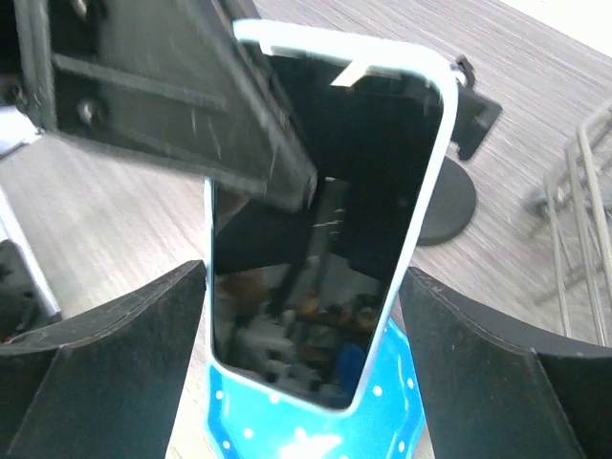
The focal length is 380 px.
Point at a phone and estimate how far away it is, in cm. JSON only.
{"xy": [304, 281], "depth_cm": 13.9}
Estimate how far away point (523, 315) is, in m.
0.35
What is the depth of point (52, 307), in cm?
41.6
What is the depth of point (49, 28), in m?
0.10
